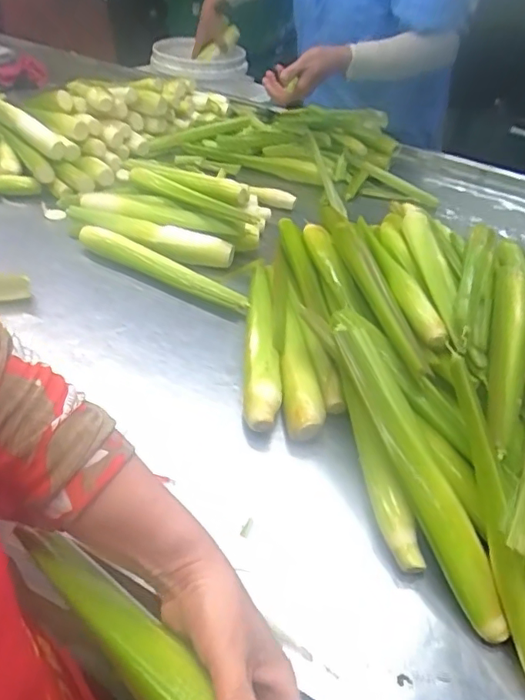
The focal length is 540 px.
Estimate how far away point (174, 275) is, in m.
0.784
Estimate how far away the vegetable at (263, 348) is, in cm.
70.4
